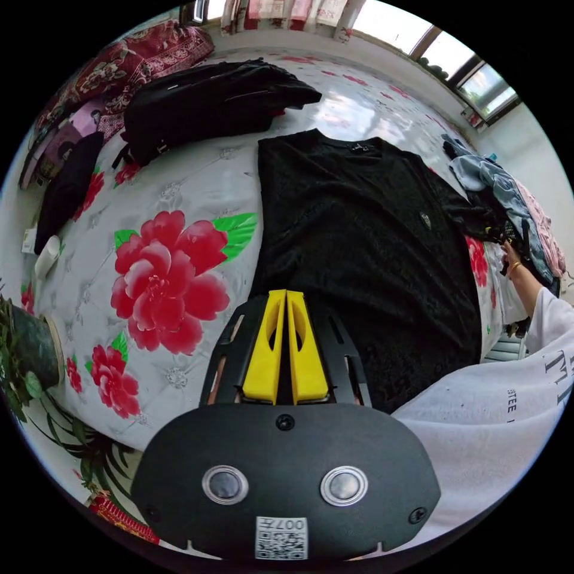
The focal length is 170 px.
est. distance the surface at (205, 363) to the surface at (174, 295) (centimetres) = 9.6
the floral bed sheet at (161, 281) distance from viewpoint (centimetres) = 18.7
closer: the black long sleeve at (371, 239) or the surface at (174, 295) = surface at (174, 295)
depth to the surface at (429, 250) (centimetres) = 25.5
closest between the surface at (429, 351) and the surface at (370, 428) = surface at (370, 428)
